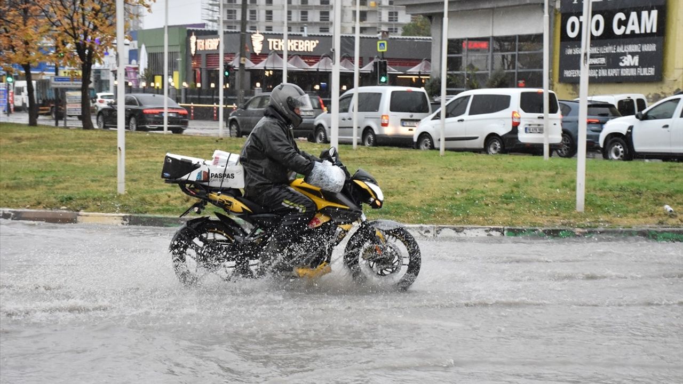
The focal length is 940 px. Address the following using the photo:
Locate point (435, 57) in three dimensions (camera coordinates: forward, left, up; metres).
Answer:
(42.44, -4.24, 6.04)

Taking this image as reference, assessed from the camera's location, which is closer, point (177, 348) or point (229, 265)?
point (177, 348)

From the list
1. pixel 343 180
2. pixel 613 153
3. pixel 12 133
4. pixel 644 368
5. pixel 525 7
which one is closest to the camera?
pixel 644 368

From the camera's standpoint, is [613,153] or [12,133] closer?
[613,153]

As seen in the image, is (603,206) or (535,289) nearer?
(535,289)

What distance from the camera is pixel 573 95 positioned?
119 ft

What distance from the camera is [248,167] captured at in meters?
7.98

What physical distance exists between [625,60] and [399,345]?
97.5ft

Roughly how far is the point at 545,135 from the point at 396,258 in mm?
13377

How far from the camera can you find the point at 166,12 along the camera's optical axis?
3312 centimetres

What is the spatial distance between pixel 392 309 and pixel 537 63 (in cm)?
3150

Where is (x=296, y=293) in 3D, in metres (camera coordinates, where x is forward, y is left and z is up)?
(8.01, 0.38, -0.86)

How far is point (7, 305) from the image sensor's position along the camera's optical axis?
25.0 feet

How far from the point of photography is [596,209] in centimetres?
1311

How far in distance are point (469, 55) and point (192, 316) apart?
3440 cm

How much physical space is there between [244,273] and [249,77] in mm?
59395

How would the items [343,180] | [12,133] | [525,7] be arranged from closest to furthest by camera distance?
1. [343,180]
2. [12,133]
3. [525,7]

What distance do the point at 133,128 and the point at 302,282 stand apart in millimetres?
28227

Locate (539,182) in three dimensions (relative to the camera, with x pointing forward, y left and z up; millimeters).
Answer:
(15734, -3310, 165)

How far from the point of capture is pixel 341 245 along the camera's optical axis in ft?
26.4

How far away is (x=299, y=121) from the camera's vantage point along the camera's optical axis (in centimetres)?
802

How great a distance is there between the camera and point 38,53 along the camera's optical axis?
33.8 meters

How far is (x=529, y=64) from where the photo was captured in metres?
37.8
